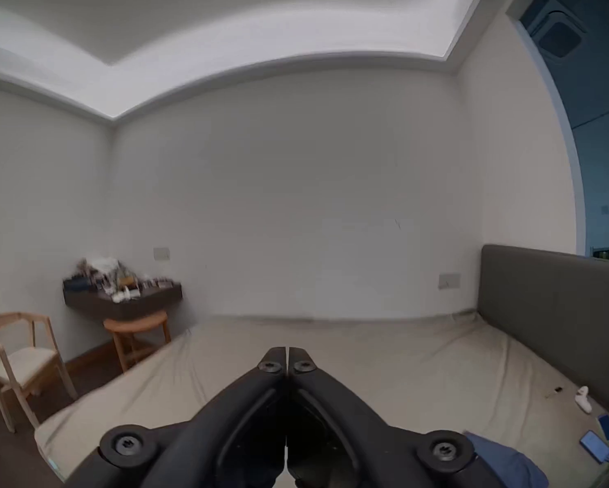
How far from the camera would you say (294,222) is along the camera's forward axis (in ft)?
5.090

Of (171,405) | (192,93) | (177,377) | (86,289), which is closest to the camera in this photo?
(171,405)

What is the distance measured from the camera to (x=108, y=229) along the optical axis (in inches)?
69.93

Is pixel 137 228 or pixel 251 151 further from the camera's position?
pixel 137 228

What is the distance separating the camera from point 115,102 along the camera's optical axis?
156.1 centimetres

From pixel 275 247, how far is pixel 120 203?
1692 mm

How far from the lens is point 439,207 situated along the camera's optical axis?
4.592 ft

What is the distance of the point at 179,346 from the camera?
1090 millimetres

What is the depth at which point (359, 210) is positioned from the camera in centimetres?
148.4

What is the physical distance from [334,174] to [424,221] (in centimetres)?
68.0

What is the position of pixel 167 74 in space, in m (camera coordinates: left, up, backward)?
(1.223, 1.568, -1.512)

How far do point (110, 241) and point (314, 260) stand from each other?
208.3 centimetres

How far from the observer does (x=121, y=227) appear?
71.62 inches

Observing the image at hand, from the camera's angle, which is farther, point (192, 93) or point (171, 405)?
point (192, 93)

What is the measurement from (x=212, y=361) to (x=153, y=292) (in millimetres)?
735

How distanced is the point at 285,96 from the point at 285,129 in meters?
0.281

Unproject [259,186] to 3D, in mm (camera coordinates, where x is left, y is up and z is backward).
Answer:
(310, 400, -1573)

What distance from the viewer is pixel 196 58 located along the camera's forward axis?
4.638ft

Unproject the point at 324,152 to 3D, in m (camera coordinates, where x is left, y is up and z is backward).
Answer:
(-0.141, 0.619, -1.491)

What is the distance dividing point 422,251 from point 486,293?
0.589m

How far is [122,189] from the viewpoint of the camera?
1.792m

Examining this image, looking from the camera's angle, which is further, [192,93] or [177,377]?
[192,93]

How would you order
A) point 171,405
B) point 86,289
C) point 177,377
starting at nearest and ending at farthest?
1. point 171,405
2. point 177,377
3. point 86,289
